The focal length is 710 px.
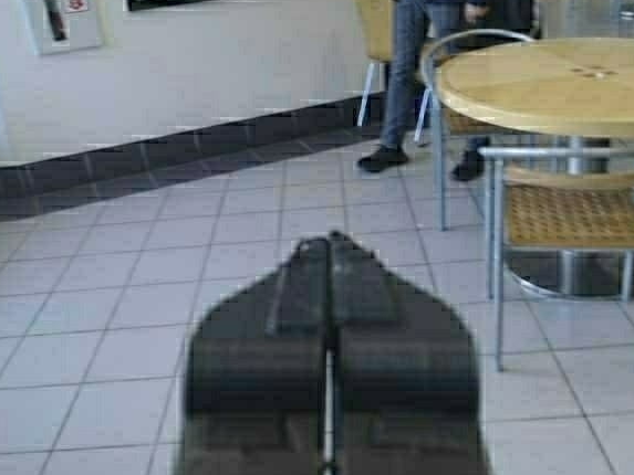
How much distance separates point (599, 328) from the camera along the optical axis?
6.261ft

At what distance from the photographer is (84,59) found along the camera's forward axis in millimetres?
2988

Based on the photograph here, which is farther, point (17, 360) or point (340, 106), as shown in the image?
point (340, 106)

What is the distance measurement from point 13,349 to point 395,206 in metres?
1.38

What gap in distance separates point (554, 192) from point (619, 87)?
0.31 m

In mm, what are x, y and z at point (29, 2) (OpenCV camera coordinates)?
(-1137, -933, 2849)

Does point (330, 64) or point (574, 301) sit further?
point (330, 64)

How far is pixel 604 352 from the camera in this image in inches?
71.64

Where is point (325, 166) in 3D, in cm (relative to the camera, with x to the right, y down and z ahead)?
(3.8, -31.1, 308.9)

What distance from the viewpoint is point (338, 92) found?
3.35 meters

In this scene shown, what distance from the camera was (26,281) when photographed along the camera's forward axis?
2527 millimetres

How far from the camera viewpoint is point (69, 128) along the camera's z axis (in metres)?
3.08

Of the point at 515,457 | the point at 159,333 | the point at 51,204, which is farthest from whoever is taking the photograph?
the point at 51,204

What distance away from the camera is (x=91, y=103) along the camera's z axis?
3.06 metres

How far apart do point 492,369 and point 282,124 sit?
184.7cm

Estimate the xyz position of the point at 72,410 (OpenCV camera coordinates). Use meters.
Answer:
(-0.632, 0.449, 1.897)

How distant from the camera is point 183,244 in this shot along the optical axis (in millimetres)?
2618

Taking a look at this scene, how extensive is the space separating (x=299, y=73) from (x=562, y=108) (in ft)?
5.83

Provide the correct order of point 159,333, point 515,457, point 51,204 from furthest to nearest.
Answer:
point 51,204
point 159,333
point 515,457

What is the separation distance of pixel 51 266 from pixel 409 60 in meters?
1.53

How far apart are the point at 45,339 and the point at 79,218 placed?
2.734ft

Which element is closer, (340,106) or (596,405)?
(596,405)

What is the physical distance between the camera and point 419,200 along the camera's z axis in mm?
2700
